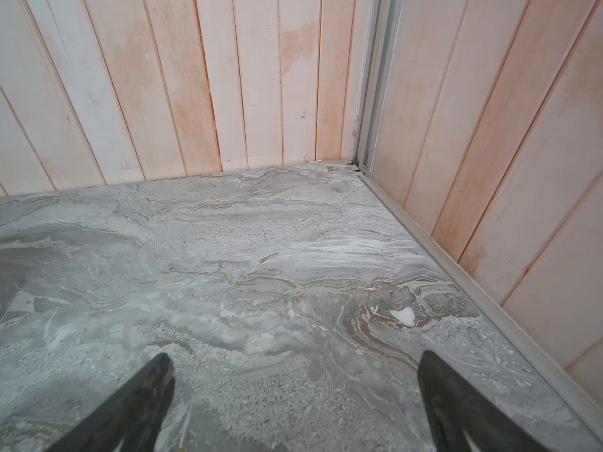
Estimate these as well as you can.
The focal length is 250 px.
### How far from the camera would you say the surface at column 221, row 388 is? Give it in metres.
0.184 metres

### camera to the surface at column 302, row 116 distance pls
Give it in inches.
18.3 inches

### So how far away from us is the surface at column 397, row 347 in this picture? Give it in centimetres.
21.0 centimetres

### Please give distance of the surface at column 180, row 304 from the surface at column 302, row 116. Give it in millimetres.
365 millimetres

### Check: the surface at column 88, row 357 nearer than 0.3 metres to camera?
Yes

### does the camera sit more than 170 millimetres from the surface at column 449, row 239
Yes

